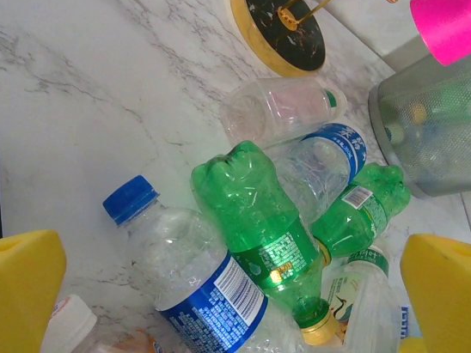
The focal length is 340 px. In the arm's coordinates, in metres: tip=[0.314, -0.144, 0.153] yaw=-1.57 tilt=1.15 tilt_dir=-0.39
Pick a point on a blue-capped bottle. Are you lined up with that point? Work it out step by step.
Blue-capped bottle: pixel (183, 271)
Going straight down, the gripper lands at: (73, 284)
Gap right in the picture: about 0.042 m
Gap up in the picture: about 0.007 m
Picture right, in the arm's axes = (cos(yaw), sin(yaw)) = (cos(-1.57), sin(-1.57)) = (0.001, -1.000)
Picture up, in the arm's axes = (-sin(yaw), cos(yaw)) = (1.000, 0.001)
Move = gap right * picture right + gap up * picture up = 0.042 * (0.001, -1.000) + 0.007 * (1.000, 0.001) = (0.007, -0.042) m
New position = tip + move = (0.314, -0.144) + (0.007, -0.042) = (0.321, -0.186) m
Distance to move = sqrt(0.007^2 + (-0.042)^2) = 0.043 m
Lined up (within 0.02 m)? 0.043 >= 0.02, so no
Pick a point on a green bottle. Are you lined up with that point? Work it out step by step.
Green bottle: pixel (252, 224)
Going straight down, the gripper lands at: (73, 284)
Gap right in the picture: about 0.096 m
Gap up in the picture: about 0.044 m
Picture right, in the arm's axes = (cos(yaw), sin(yaw)) = (cos(-1.57), sin(-1.57)) = (0.001, -1.000)
Picture up, in the arm's axes = (-sin(yaw), cos(yaw)) = (1.000, 0.001)
Move = gap right * picture right + gap up * picture up = 0.096 * (0.001, -1.000) + 0.044 * (1.000, 0.001) = (0.044, -0.096) m
New position = tip + move = (0.314, -0.144) + (0.044, -0.096) = (0.358, -0.240) m
Distance to move = sqrt(0.044^2 + (-0.096)^2) = 0.106 m
Lined up (within 0.02 m)? 0.106 >= 0.02, so no
